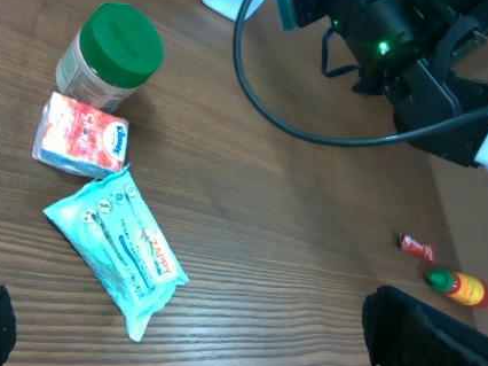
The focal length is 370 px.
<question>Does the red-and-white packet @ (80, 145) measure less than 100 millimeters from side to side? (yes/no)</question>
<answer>Yes.</answer>
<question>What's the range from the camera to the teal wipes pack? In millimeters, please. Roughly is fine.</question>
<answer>292 millimeters.</answer>
